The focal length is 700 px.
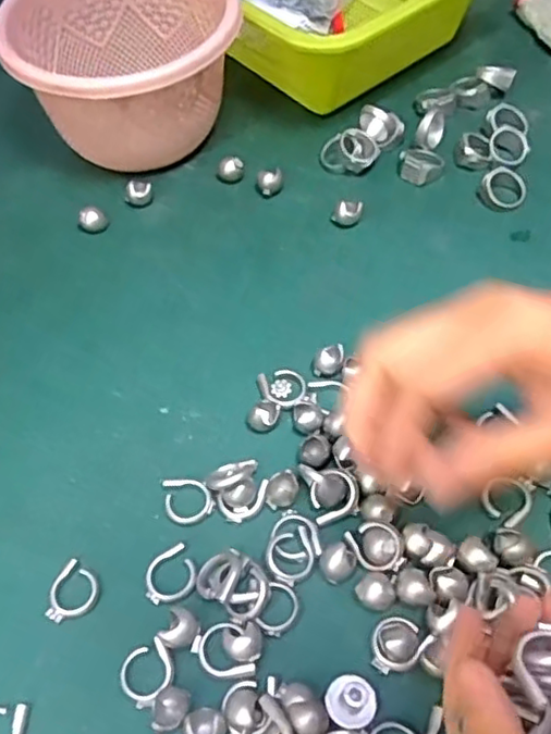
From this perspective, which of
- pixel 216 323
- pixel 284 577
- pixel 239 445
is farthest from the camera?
pixel 216 323

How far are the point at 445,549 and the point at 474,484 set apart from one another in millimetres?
82

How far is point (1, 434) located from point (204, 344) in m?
0.120

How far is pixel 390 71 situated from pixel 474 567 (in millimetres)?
394

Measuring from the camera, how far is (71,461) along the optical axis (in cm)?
35.5

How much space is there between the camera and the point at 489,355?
0.741ft

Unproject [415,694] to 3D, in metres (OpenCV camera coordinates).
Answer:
(0.058, 0.137, 0.285)

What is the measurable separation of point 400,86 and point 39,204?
0.274 m

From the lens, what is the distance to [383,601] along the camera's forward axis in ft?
0.986

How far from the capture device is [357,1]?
0.594 metres

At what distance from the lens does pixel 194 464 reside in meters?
0.350

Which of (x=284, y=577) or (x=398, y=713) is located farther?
(x=284, y=577)

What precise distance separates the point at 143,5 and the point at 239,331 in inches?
10.54

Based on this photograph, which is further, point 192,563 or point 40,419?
point 40,419

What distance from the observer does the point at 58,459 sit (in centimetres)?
35.5

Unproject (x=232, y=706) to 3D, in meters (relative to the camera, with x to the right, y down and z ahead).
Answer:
(-0.018, 0.139, 0.277)

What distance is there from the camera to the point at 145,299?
1.368 ft

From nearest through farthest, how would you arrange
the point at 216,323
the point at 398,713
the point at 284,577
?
the point at 398,713, the point at 284,577, the point at 216,323

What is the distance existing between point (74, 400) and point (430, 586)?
208 mm

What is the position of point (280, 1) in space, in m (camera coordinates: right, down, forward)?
(0.003, -0.295, 0.581)

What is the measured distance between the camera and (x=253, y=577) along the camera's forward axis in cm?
30.9

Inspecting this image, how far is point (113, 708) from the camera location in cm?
28.3
